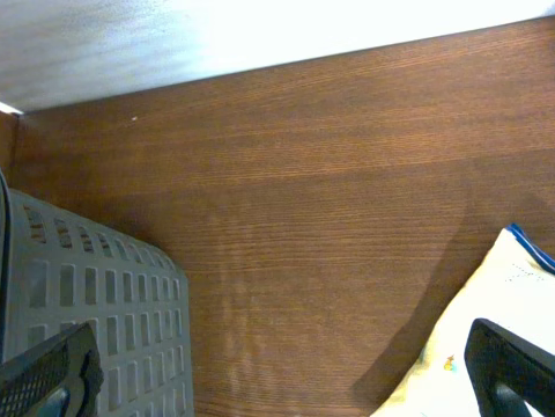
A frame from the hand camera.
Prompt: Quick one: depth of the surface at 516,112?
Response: ~39.0 cm.

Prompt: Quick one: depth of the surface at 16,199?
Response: ~24.1 cm.

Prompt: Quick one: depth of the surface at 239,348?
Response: ~42.2 cm.

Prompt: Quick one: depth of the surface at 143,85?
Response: ~52.7 cm.

